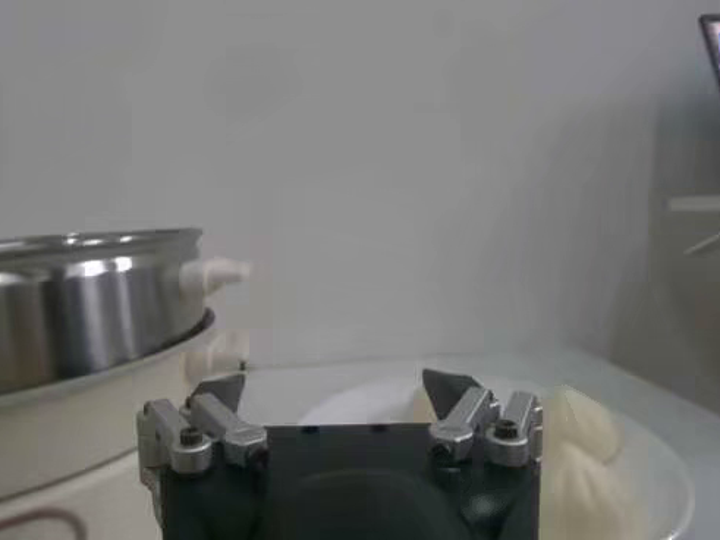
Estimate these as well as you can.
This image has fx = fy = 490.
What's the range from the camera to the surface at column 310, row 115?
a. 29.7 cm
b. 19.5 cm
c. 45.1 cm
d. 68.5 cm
d
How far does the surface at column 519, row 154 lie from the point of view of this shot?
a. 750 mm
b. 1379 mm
a
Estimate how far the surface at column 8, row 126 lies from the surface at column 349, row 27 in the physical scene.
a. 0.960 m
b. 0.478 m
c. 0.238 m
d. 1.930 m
b
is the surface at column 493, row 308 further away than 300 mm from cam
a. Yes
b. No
a
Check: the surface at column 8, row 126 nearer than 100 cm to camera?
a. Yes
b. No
a
